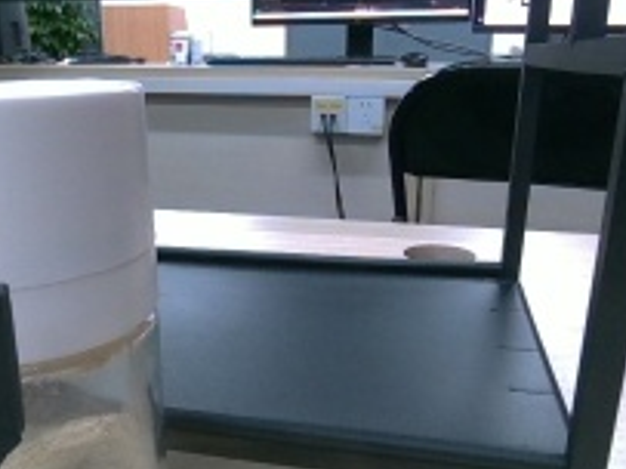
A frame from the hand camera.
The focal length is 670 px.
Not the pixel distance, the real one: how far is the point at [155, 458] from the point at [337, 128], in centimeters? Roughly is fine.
148 centimeters

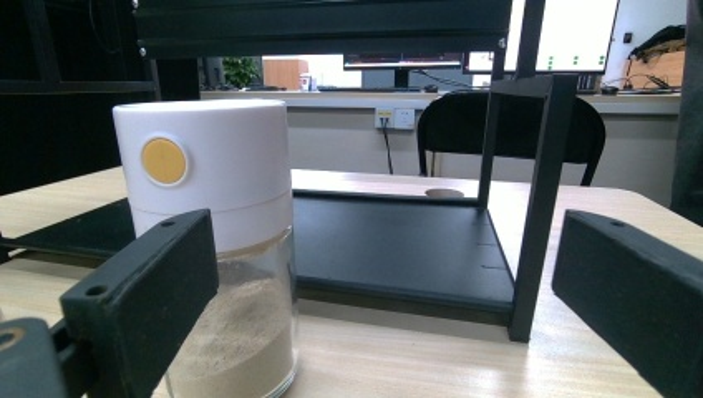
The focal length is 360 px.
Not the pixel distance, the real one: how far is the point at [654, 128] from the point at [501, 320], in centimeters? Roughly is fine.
156 centimeters

